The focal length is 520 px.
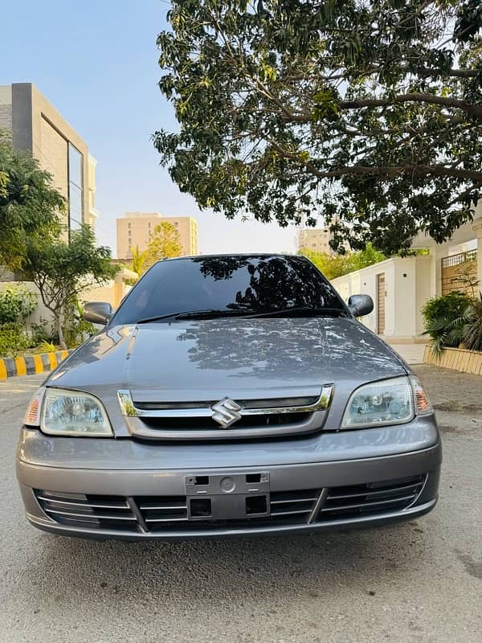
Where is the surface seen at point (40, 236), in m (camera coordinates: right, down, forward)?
(-5.08, -2.15, 13.20)

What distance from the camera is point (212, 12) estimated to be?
643cm

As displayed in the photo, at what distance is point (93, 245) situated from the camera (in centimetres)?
1438

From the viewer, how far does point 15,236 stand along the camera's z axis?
9.36 metres

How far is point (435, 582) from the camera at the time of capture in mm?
2096

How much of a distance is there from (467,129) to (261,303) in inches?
293

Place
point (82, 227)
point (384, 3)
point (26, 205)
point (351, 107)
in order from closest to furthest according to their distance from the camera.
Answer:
1. point (384, 3)
2. point (351, 107)
3. point (26, 205)
4. point (82, 227)

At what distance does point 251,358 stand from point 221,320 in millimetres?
697

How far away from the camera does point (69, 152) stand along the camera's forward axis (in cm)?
2967

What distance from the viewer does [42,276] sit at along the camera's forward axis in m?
14.4

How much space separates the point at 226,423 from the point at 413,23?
214 inches

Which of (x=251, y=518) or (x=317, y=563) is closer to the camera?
(x=251, y=518)

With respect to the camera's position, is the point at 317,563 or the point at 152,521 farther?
the point at 317,563

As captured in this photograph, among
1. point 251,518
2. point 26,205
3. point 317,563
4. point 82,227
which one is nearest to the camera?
point 251,518

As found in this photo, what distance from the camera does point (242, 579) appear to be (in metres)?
2.14

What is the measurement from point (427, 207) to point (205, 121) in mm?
4140

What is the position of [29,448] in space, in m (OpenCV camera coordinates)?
(-0.81, 0.48, 1.99)

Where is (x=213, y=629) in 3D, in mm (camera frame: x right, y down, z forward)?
(-96, 1069, 1809)

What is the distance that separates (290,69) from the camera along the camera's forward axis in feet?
24.1

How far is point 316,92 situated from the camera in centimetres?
733

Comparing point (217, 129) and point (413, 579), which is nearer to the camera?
point (413, 579)

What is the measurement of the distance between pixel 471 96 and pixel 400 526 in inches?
221

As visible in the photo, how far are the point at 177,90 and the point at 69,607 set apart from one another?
6274 mm
